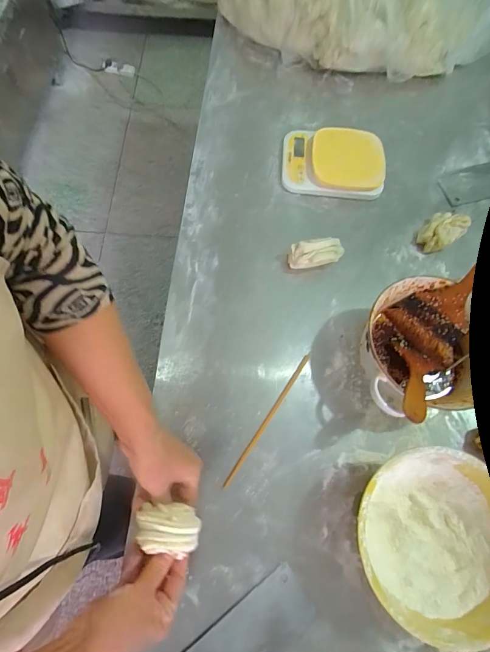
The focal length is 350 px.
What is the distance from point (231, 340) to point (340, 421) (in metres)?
0.213

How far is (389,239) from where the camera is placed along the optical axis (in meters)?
0.655

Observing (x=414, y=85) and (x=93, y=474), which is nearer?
(x=93, y=474)

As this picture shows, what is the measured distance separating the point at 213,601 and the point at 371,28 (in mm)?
1044

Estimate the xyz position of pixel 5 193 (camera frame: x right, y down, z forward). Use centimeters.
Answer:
(-18.0, -9.9, 26.1)

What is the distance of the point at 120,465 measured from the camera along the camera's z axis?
1.177 meters

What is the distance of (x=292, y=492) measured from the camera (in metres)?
0.503

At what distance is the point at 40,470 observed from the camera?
234mm

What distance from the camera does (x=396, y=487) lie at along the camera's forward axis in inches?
19.36

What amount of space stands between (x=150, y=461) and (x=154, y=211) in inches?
54.08

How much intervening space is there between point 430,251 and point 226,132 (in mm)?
469

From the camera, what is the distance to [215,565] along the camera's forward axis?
0.471 metres

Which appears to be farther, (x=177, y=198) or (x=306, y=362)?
(x=177, y=198)

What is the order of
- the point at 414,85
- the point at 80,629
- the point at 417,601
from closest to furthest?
1. the point at 80,629
2. the point at 417,601
3. the point at 414,85

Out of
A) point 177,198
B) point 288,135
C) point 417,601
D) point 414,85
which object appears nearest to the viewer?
point 417,601

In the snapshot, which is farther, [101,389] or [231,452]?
[231,452]

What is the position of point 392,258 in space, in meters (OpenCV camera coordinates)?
(0.271, -0.123, 0.638)

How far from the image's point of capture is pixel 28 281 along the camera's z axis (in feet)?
1.026

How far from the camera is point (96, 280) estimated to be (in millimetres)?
345

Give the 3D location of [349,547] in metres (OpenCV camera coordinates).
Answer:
(0.145, 0.308, 0.484)

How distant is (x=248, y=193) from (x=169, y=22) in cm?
169.4

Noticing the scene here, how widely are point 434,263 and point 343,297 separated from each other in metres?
0.188

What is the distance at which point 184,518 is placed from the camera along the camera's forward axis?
39.5cm
